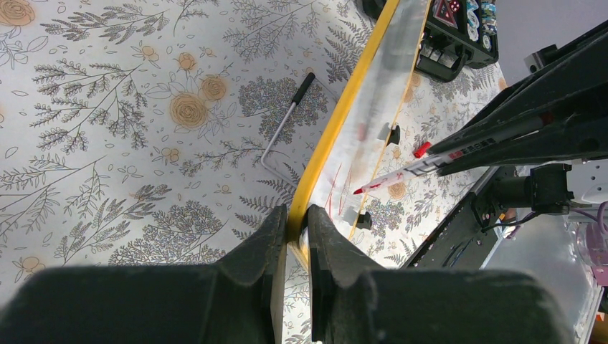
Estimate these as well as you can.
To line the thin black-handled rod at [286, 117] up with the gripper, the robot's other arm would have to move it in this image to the right.
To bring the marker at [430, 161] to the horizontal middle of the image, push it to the left.
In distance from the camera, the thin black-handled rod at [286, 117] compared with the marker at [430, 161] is farther.
